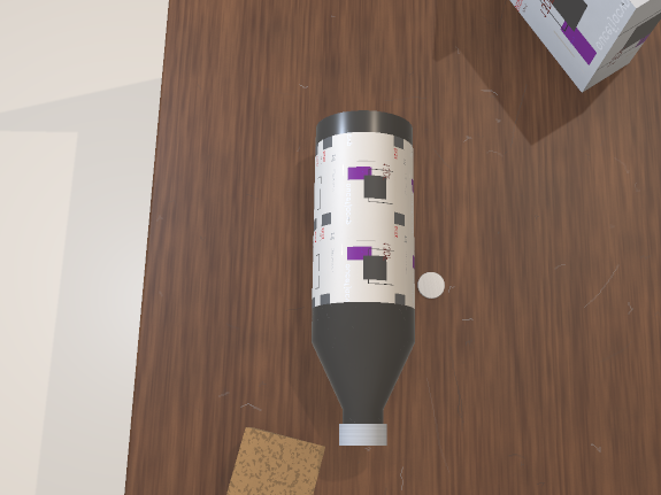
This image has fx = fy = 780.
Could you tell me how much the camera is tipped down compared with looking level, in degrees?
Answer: 76
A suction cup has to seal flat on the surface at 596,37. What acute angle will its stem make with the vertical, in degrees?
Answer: 90
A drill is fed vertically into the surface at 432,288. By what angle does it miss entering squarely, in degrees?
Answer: 0
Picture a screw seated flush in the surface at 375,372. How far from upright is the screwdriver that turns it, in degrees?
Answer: 32
